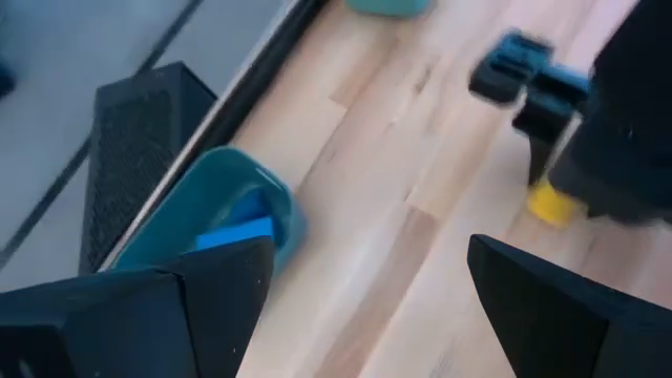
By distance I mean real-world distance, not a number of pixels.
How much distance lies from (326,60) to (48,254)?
5.646 ft

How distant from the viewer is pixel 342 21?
366 mm

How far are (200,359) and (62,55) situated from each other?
2.450 m

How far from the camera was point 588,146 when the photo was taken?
5.76 inches

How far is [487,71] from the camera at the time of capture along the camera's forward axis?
209mm

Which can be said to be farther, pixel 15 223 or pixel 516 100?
pixel 15 223

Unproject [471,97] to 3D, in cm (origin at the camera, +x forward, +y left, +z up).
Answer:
(30.6, -11.9, 8.6)

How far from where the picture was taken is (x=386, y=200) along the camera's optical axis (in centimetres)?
29.5

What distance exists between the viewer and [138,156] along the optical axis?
73.1 centimetres

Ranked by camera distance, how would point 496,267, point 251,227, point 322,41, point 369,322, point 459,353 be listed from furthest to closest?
point 322,41
point 251,227
point 369,322
point 459,353
point 496,267

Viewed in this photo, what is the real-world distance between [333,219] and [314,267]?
44mm

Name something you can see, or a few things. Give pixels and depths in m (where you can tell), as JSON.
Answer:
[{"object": "blue block", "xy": [236, 233]}, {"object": "blue bin", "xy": [210, 219], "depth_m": 0.320}]

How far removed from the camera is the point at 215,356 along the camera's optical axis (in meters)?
0.070

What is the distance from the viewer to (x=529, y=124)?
0.217 m

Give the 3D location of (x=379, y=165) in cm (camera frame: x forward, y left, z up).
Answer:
(30.7, -3.6, 2.4)

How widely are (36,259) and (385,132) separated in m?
1.830

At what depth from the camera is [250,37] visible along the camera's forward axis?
5.073ft

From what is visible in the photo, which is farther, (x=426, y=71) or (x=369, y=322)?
(x=426, y=71)
